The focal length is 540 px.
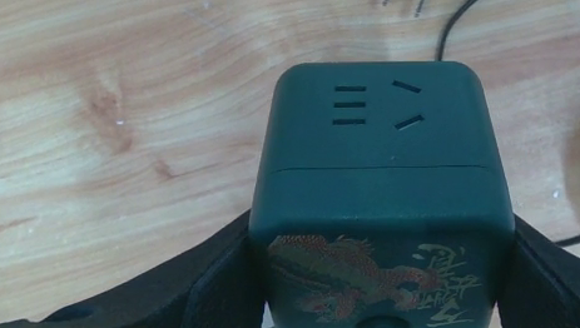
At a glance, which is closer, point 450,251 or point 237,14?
point 450,251

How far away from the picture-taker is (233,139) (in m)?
0.228

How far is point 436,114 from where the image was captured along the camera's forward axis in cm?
12.1

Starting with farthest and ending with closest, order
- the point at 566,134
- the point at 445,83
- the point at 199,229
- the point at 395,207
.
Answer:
the point at 199,229
the point at 566,134
the point at 445,83
the point at 395,207

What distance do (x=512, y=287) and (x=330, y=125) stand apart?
54 mm

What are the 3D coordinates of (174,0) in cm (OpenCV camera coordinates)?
(-4.5, -6.6, 22.6)

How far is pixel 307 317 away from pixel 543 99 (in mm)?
140

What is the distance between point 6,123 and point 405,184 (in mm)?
194

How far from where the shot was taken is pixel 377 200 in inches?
4.16

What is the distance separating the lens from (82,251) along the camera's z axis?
0.799 ft

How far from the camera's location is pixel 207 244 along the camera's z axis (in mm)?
114

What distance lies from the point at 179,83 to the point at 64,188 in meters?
0.065

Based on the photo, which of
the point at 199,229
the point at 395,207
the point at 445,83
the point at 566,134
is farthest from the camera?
the point at 199,229

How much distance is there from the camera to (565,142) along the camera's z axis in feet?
0.670

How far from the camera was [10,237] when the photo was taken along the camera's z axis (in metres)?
0.248

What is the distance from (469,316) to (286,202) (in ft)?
0.163

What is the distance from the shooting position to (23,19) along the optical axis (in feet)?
0.780

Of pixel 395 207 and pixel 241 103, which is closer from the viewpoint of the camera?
pixel 395 207

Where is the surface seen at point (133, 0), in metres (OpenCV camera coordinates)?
(-0.062, -0.066, 0.229)

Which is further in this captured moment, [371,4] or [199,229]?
[199,229]

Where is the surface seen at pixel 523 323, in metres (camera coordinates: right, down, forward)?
(0.046, 0.032, 0.102)

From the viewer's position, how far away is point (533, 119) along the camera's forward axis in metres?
0.206

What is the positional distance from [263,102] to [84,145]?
0.076m
